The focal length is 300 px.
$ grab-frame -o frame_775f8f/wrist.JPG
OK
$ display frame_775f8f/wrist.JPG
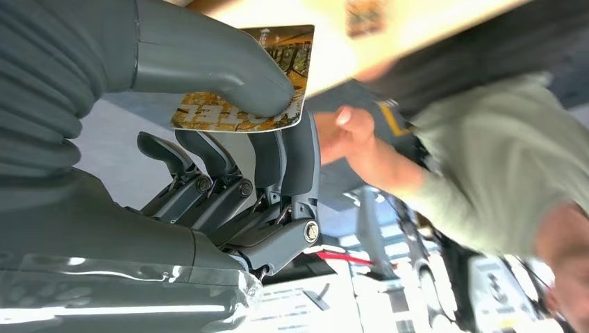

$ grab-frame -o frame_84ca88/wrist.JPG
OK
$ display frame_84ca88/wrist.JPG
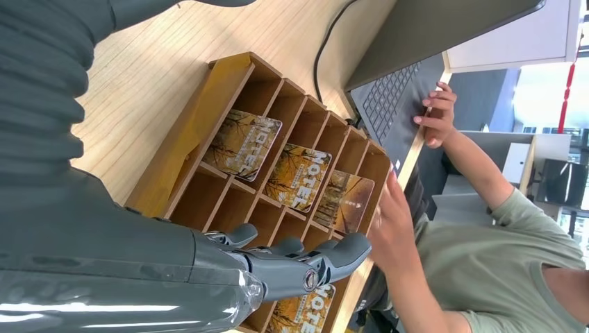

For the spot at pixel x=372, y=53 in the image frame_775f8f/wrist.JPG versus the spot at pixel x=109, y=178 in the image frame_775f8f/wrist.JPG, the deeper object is the spot at pixel x=109, y=178 in the image frame_775f8f/wrist.JPG.
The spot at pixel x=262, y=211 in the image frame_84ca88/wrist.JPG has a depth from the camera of 26 cm.
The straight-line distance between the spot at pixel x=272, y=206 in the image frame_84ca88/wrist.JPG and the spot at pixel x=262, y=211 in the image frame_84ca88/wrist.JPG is 1 cm.
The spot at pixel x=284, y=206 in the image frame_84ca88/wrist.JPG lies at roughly 25 cm from the camera.
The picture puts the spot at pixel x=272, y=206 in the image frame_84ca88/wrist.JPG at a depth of 26 cm.
